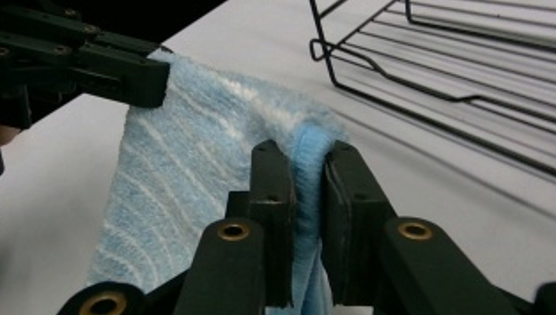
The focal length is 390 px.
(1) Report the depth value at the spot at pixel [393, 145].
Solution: 0.268 meters
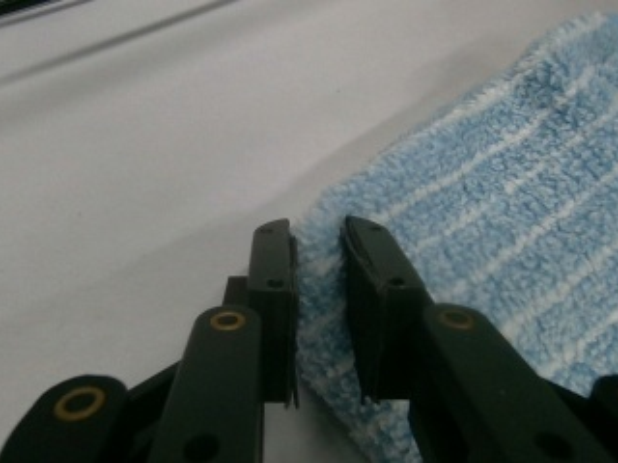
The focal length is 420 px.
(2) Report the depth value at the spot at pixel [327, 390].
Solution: 0.086 meters
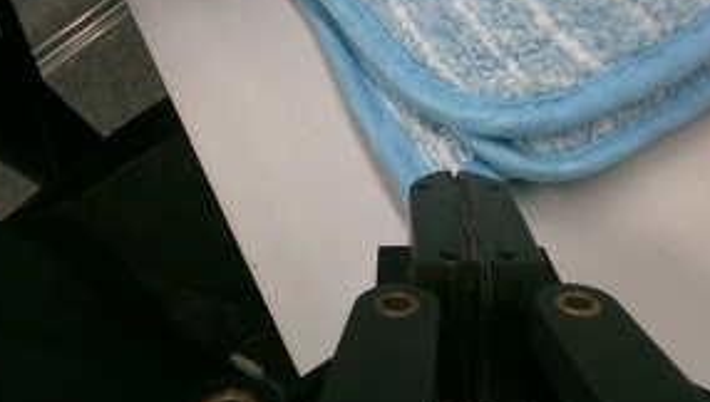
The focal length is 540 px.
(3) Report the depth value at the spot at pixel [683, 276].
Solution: 0.111 meters
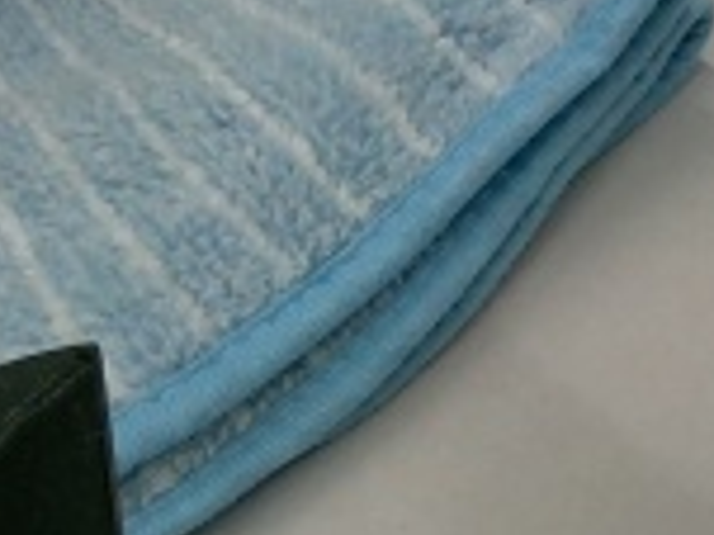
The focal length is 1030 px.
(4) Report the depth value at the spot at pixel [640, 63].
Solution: 0.164 meters
